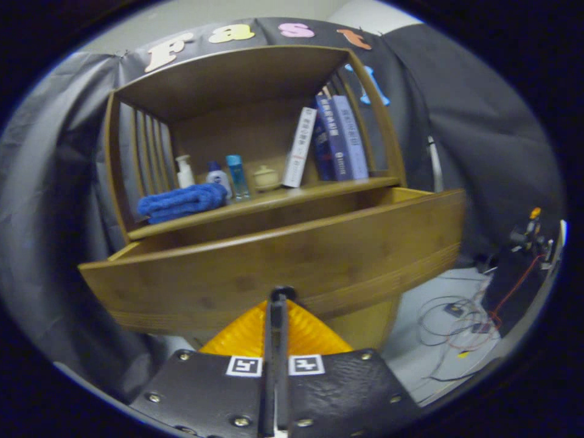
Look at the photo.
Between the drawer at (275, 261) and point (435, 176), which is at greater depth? That's point (435, 176).
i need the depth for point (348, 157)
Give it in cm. Roughly 44.9 centimeters from the viewpoint.
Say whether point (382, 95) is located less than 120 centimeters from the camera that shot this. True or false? True
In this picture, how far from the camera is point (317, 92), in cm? Around 56.7 centimeters.
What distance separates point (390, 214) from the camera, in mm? Close to 152 millimeters.
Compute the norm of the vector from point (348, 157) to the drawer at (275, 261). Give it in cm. The distance is about 39.8 centimeters.
